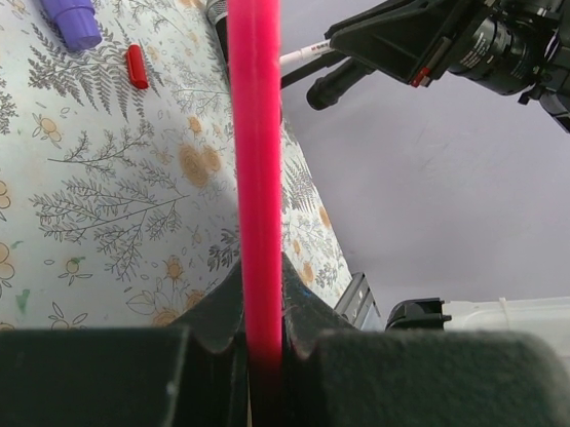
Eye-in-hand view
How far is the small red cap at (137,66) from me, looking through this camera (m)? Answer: 0.346 m
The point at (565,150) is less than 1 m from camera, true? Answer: yep
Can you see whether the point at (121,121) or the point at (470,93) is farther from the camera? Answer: the point at (470,93)
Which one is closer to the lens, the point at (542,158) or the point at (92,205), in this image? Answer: the point at (92,205)
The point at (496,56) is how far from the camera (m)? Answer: 0.371 m
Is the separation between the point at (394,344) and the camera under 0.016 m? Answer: nope
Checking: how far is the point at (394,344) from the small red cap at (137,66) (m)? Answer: 0.369 m
